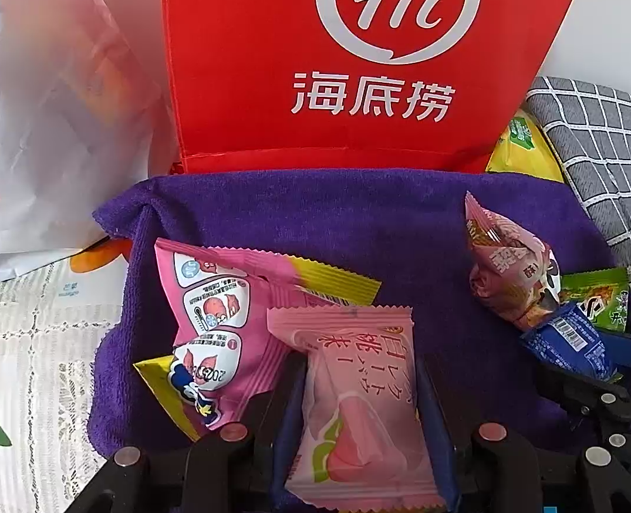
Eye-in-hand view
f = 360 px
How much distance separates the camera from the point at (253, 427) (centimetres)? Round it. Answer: 8 cm, roughly.
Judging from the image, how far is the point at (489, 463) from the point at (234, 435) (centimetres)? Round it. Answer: It comes to 6 cm.
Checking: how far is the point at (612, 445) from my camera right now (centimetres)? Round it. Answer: I'd estimate 8 cm.
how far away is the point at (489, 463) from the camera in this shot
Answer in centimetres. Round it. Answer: 6 cm, roughly.
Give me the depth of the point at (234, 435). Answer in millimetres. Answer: Close to 72 mm.
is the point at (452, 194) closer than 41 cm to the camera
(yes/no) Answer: Yes.
